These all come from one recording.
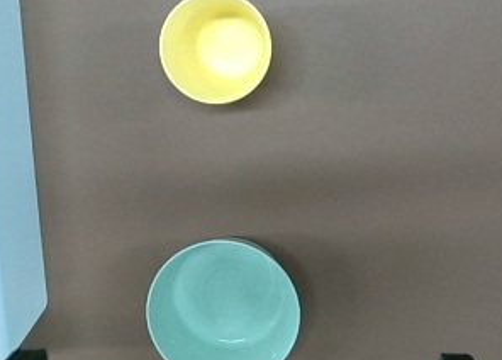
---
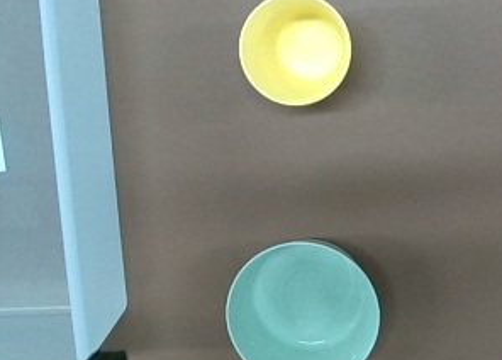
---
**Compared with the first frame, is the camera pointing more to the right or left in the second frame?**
Left

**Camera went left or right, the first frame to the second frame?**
Left

